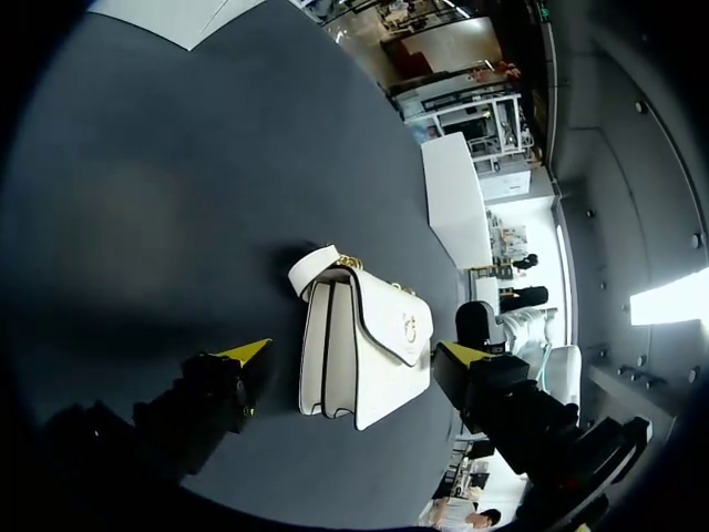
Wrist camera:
Of the bag near (381, 345) and the spot at pixel (440, 410), the one nearer the lens is the bag near (381, 345).
Out of the spot at pixel (415, 448) and the spot at pixel (534, 198), closest to the camera is the spot at pixel (415, 448).
Of the spot at pixel (451, 109) and the spot at pixel (527, 279), the one with the larger depth is the spot at pixel (527, 279).
Depth-wise, of the spot at pixel (222, 304) and the spot at pixel (398, 298), the nearer is the spot at pixel (222, 304).
A string stretched from the spot at pixel (222, 304) to the bag near (381, 345) would measure 5.2 in.
The spot at pixel (451, 109) and the spot at pixel (534, 198) sit about 118.9 in from each other.
